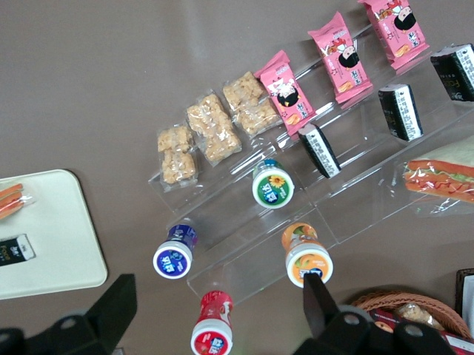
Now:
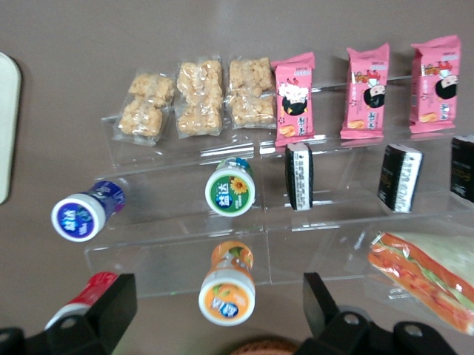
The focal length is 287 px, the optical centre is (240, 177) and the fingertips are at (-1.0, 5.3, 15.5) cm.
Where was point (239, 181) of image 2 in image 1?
[275, 177]
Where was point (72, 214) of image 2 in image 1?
[168, 259]
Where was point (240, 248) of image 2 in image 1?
[301, 226]
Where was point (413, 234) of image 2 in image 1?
[434, 151]
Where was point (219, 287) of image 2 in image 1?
[299, 260]
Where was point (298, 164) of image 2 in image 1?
[313, 142]
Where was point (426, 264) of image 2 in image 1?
[452, 170]
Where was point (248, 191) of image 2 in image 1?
[286, 181]
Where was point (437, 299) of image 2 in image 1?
[471, 192]
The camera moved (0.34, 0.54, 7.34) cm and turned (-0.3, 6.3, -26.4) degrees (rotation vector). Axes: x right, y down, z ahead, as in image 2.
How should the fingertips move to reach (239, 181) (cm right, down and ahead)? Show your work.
In image 1: (275, 177)
Lens distortion: small
Corrected for the turn = (275, 177) rotated by (0.3, -6.3, 26.4) degrees = (241, 184)
Disparity in y = 184 − 181 = 3 px, too small to triangulate
Depth by eye ≈ 31.4 cm
Right of the camera = (x − centre x) × depth / focal length = (239 − 240) × 31.4 / 287 = -0.1 cm
Down from the camera = (y − centre y) × depth / focal length = (181 − 177) × 31.4 / 287 = 0.4 cm
From the fingertips = (right, down, depth) − fingertips = (-0.1, 0.4, 31.4) − (-1.0, 5.3, 15.5) = (0.9, -4.9, 15.9) cm
If I closed now, would that point be between the fingertips? no
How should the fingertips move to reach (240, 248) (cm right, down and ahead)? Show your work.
In image 1: (301, 226)
Lens distortion: small
Corrected for the turn = (301, 226) rotated by (0.3, -6.3, 26.4) degrees = (242, 239)
Disparity in y = 239 − 248 = -9 px, too small to triangulate
Depth by eye ≈ 34.3 cm
Right of the camera = (x − centre x) × depth / focal length = (240 − 240) × 34.3 / 287 = 0.0 cm
Down from the camera = (y − centre y) × depth / focal length = (248 − 177) × 34.3 / 287 = 8.5 cm
From the fingertips = (right, down, depth) − fingertips = (0.0, 8.5, 34.3) − (-1.0, 5.3, 15.5) = (1.0, 3.2, 18.8) cm
If I closed now, would that point be between the fingertips? no
